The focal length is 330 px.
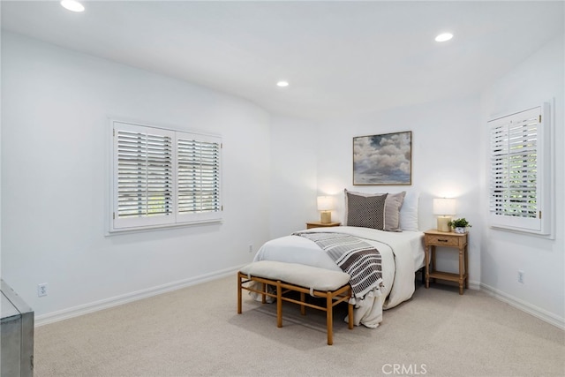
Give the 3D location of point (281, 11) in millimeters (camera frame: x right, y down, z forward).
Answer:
(-10, -1308, 2441)

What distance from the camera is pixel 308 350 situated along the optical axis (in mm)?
2541

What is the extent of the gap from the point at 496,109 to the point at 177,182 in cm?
390

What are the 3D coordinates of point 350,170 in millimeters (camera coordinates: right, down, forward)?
(1149, -296, 5531)

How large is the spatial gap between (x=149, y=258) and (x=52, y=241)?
1010 mm

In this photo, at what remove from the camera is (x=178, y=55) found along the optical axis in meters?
3.27

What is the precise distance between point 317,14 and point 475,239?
3.51 meters

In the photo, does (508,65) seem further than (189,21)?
Yes

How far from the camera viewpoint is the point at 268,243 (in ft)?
12.1

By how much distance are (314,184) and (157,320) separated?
11.9 feet

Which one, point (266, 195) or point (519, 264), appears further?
point (266, 195)

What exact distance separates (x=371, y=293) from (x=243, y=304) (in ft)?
4.61

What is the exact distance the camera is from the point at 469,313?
330 centimetres

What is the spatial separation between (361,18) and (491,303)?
3253mm

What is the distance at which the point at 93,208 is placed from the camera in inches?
131

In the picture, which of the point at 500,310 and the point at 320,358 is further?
the point at 500,310

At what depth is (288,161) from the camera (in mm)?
5684

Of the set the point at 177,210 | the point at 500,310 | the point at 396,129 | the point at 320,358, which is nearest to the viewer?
the point at 320,358

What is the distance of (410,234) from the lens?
4.17 metres

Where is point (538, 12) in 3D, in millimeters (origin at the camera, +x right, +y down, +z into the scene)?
(1909, -1312, 2461)

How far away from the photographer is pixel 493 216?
3.79 metres

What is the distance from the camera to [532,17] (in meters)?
2.52

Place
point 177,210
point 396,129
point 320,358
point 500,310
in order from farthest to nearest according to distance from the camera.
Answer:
point 396,129 > point 177,210 > point 500,310 > point 320,358
